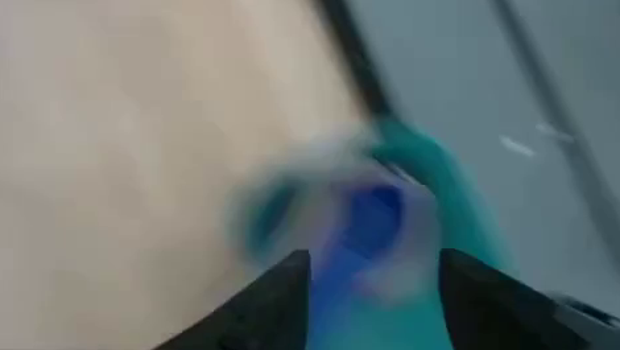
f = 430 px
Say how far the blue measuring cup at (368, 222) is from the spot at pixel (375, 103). 148 mm
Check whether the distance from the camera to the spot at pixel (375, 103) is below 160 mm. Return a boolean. false
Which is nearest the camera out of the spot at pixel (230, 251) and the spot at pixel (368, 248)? the spot at pixel (368, 248)
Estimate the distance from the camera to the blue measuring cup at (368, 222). 260 mm
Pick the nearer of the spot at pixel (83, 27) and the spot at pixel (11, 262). the spot at pixel (11, 262)
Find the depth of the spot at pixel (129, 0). 329 mm
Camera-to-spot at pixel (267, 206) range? 260 mm
